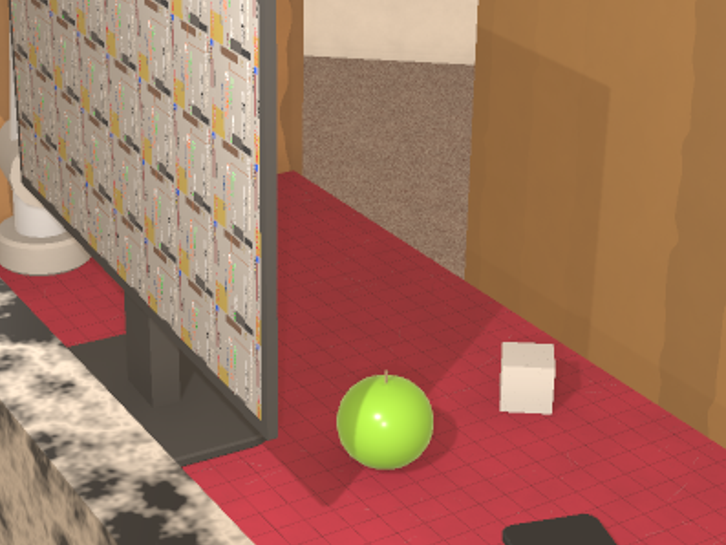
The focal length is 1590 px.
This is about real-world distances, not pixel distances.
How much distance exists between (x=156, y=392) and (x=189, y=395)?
0.035 meters

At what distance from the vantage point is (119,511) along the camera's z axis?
11.21 inches

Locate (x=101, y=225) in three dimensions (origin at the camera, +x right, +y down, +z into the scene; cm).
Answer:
(-21.8, -3.9, 132.3)

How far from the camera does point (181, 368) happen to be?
1.392 metres

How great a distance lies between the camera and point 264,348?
3.516 ft

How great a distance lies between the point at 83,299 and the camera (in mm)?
1534

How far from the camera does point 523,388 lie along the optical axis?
134.3 centimetres

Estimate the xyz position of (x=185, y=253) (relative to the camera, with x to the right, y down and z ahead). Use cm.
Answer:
(-13.0, -1.4, 116.5)

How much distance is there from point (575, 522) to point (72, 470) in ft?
3.063

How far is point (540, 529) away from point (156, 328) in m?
0.354

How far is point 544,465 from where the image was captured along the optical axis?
127.9 centimetres

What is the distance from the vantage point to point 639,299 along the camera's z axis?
5.861 ft

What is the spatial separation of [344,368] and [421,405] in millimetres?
184

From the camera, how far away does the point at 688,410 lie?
1.756 m
